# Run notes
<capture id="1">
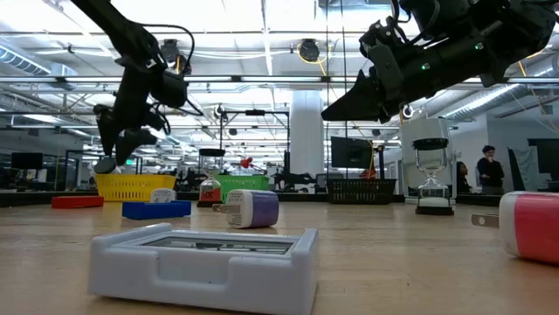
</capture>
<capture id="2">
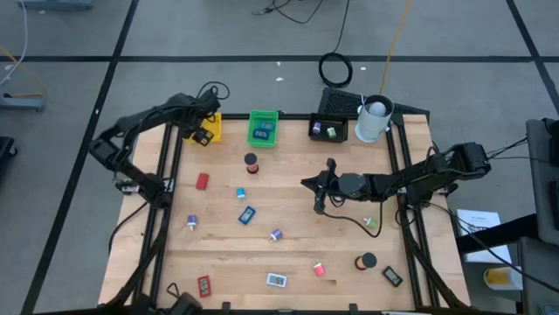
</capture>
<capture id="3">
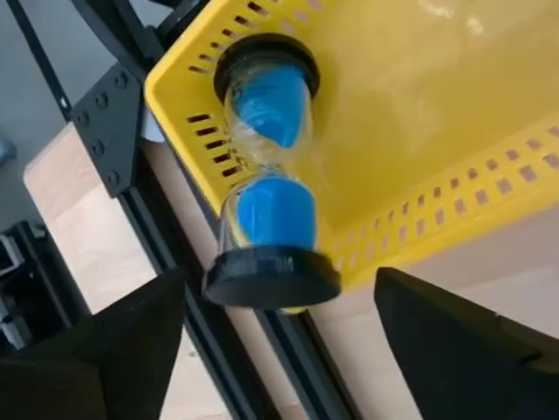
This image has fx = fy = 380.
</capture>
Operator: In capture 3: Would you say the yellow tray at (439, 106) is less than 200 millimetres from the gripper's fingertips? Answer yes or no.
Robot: yes
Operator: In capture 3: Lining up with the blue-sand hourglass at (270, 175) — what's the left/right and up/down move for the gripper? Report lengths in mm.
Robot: The move is 0 millimetres left and 21 millimetres up.
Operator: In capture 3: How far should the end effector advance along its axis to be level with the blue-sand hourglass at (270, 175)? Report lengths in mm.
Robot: 39 millimetres from the fingertips.
